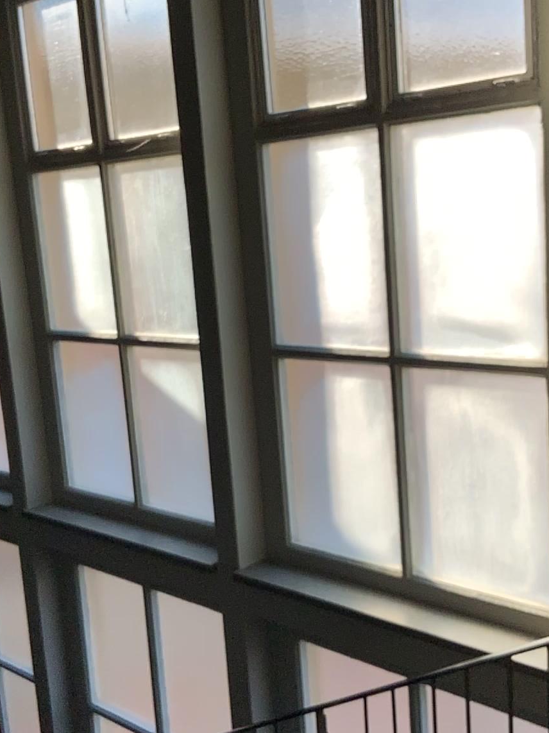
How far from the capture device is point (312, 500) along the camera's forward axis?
167 inches

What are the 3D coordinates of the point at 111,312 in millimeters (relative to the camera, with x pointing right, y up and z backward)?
(-787, 256, -4976)

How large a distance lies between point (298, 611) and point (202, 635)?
819 mm

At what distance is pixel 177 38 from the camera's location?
4.08 m

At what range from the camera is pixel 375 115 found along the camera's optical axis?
11.6 ft

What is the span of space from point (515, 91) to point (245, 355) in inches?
60.9

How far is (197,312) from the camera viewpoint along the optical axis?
168 inches

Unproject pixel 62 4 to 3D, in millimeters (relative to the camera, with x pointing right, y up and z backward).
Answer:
(-969, 1652, -4779)

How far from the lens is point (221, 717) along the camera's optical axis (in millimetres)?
4579

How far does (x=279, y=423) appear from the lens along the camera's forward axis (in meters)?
4.28

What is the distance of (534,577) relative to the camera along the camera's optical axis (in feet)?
11.5

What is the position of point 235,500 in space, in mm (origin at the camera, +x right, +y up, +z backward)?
(-160, -558, -4276)

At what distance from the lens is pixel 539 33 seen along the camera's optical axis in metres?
3.05

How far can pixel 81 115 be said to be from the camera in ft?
15.7
